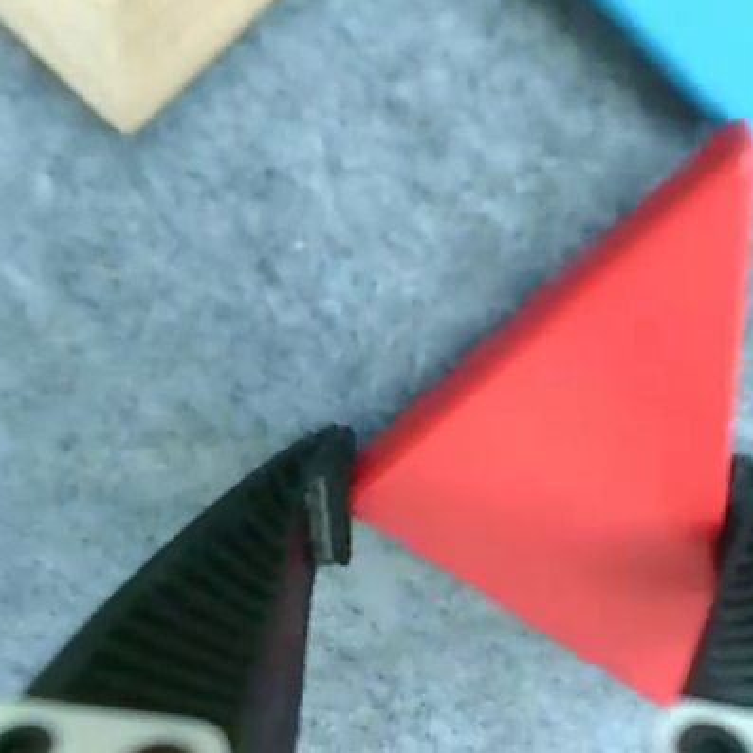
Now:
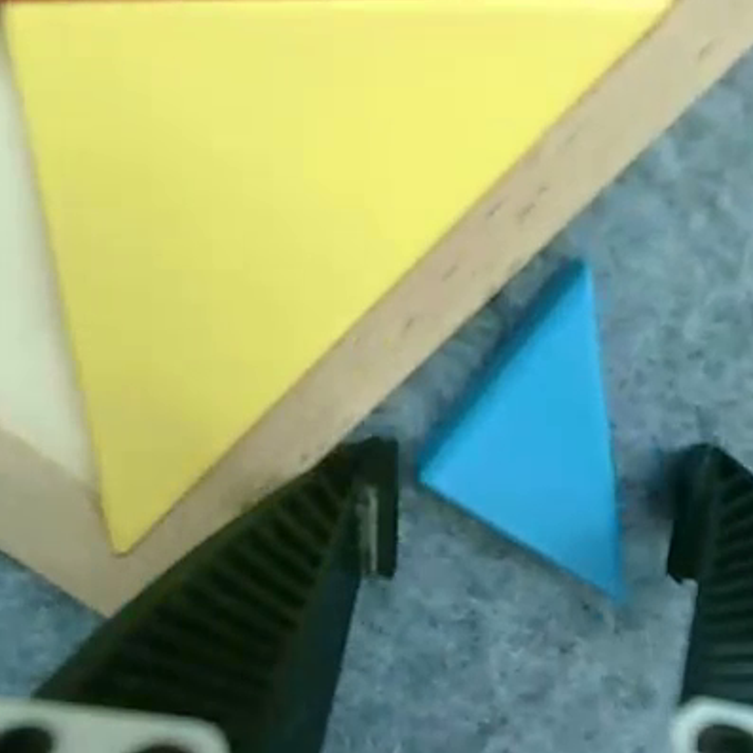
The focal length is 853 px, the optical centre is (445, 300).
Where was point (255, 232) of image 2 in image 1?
out of view
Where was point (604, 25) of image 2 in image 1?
out of view
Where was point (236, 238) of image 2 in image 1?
out of view
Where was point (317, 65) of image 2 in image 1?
out of view
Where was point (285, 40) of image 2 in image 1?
out of view
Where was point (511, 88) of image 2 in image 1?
out of view
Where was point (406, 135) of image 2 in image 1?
out of view
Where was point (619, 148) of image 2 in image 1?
out of view
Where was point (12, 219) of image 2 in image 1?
out of view
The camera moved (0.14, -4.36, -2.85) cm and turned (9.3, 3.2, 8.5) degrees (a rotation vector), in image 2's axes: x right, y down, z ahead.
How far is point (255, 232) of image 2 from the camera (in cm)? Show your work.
Same point in image 1: out of view, so can't triangulate
Depth ~ 9.4 cm
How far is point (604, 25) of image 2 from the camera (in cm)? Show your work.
Same point in image 1: out of view, so can't triangulate
Depth ~ 8.6 cm
